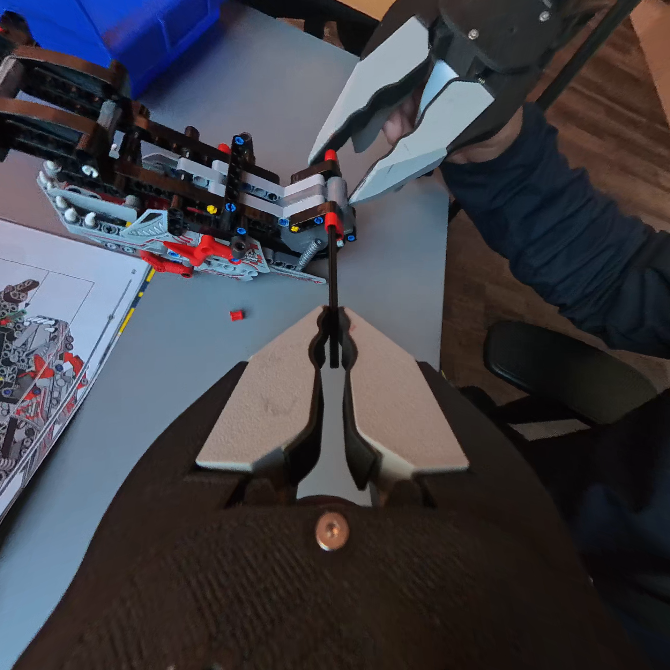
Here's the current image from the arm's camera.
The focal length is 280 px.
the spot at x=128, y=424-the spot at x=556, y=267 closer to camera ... The spot at x=128, y=424.
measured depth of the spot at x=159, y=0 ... 0.222 meters.
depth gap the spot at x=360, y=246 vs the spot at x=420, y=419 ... 0.182 meters.
